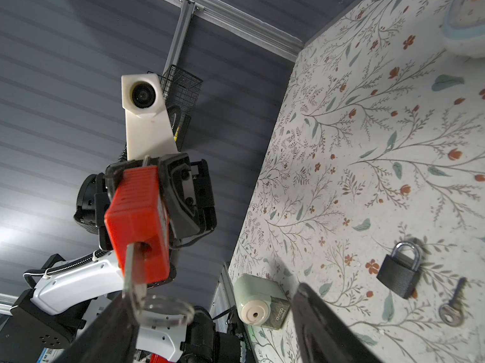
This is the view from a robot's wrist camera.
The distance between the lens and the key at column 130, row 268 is 8.3 cm.
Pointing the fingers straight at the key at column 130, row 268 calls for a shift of 3.3 cm to the left and 1.9 cm up.
